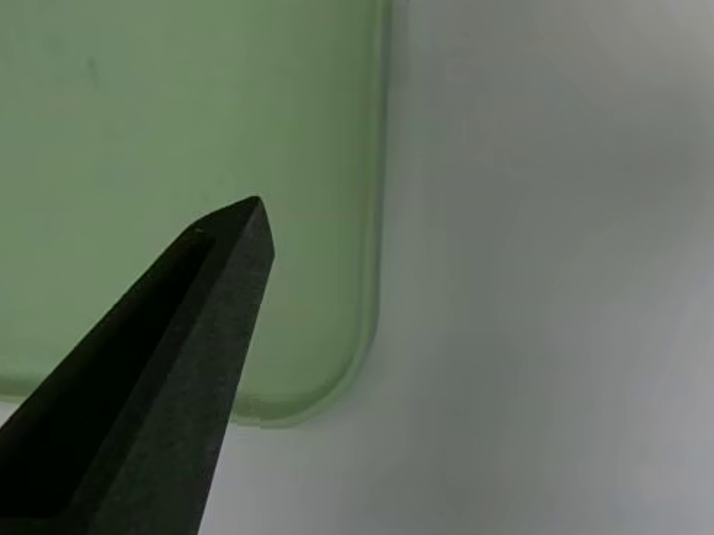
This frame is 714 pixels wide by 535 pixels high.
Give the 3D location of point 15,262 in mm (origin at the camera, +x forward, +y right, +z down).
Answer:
(357, -116, -2)

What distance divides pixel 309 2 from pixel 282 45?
1.7 centimetres

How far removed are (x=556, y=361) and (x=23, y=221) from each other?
0.632 feet

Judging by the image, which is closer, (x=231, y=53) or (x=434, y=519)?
(x=434, y=519)

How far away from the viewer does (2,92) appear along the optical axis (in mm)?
360

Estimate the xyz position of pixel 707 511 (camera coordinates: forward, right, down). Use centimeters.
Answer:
(26.8, 10.5, 7.3)

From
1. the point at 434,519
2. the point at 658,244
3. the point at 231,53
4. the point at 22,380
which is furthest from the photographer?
the point at 22,380

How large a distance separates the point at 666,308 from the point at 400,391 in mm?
89

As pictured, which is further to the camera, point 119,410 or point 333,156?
point 333,156

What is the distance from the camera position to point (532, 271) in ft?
0.95

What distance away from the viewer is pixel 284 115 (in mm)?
320

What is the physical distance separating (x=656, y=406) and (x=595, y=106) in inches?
3.70

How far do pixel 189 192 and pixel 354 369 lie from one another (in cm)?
8.2

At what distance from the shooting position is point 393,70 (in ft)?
1.01

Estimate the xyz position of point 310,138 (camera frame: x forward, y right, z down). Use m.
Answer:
(0.317, -0.014, -0.042)

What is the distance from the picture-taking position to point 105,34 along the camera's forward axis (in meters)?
0.34

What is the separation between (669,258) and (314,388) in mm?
122

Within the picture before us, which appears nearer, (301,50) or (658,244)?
(658,244)

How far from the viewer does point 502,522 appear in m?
0.29

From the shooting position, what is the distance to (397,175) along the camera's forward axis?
0.31 meters

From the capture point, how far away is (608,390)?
0.920ft

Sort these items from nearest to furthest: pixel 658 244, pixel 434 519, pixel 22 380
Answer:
1. pixel 658 244
2. pixel 434 519
3. pixel 22 380

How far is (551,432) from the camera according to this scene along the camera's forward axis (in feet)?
0.94
